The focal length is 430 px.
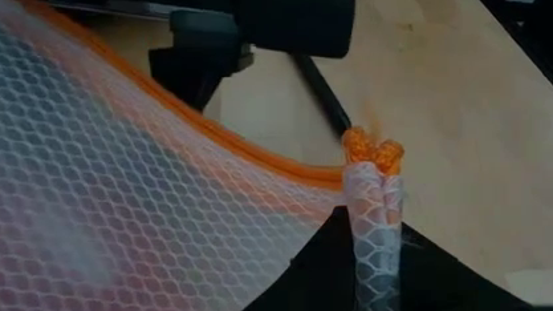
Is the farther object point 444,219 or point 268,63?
point 268,63

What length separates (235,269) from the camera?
0.169 m

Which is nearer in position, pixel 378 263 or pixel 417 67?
pixel 378 263

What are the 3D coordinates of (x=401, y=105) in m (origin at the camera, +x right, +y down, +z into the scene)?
(0.080, -0.032, 0.270)

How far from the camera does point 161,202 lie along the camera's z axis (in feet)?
0.546

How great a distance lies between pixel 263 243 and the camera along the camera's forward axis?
0.581 ft

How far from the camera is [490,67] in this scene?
1.050ft

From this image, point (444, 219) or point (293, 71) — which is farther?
point (293, 71)

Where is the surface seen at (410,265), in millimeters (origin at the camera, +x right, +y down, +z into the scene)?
(22, 18, 69)

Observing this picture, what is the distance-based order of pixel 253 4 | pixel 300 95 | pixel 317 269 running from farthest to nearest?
pixel 300 95
pixel 253 4
pixel 317 269

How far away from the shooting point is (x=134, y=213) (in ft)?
0.529

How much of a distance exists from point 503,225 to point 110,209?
0.596 feet

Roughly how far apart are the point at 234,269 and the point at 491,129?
0.624 ft

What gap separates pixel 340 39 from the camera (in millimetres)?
143

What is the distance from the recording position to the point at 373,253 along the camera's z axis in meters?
0.083

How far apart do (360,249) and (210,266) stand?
3.77 inches

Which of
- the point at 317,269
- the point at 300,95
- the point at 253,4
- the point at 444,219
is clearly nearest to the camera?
the point at 317,269

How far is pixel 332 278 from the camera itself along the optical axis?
0.066 m

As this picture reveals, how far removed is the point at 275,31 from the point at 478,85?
21.3 centimetres

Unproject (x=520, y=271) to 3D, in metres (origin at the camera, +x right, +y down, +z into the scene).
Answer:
(0.113, 0.054, 0.190)

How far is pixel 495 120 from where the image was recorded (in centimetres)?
27.1

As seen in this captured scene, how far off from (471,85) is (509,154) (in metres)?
0.069

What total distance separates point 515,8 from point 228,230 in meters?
0.622
